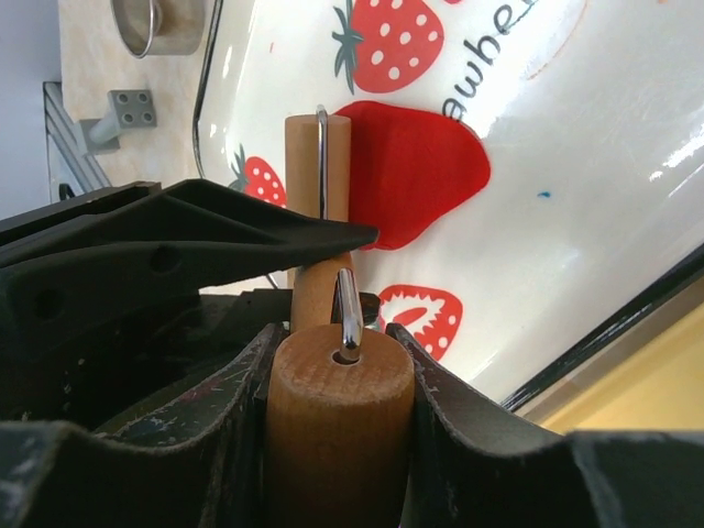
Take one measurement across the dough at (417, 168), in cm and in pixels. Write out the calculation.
Actual size ≈ 5.4 cm
Endpoints: (409, 107), (425, 228)
Size in pixels = sqrt((425 - 409)^2 + (228 - 107)^2) = 122 px
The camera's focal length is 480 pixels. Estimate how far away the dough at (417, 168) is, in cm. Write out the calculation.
Depth = focal length * actual size / size in pixels = 480 * 5.4 / 122 = 21.2 cm
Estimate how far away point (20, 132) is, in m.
0.651
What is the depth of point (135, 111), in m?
0.394
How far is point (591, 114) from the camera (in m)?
0.157
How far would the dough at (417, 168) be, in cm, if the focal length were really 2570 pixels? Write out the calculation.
Depth = focal length * actual size / size in pixels = 2570 * 5.4 / 122 = 113.8 cm
